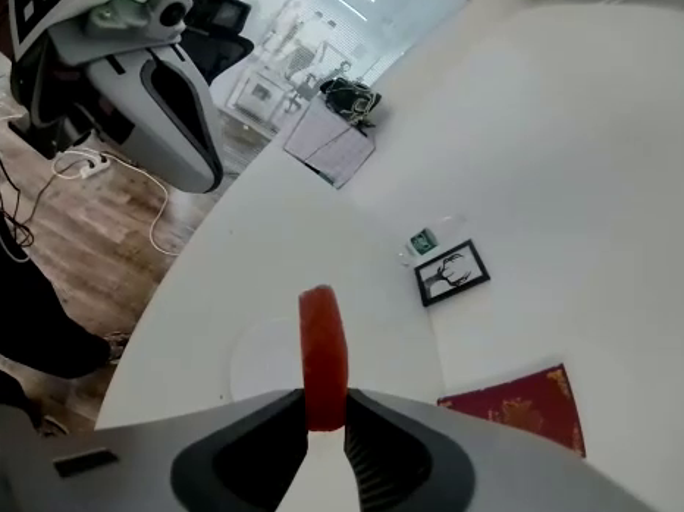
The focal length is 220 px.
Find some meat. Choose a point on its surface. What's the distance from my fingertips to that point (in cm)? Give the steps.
Where the fingertips would meet: at (315, 388), depth ≈ 10.7 cm
Meat: at (322, 339), depth ≈ 10.0 cm
Forward = object depth - fingertip depth = 10.0 - 10.7 = -0.7 cm
Right of the fingertips ≈ 0.4 cm
Down from the fingertips ≈ -2.7 cm
Total distance = √(forward² + right² + down²) = √((-0.7)² + 0.4² + (-2.7)²) = 2.8 cm
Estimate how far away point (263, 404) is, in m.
0.086
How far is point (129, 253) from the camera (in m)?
0.766
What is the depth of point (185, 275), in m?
0.235
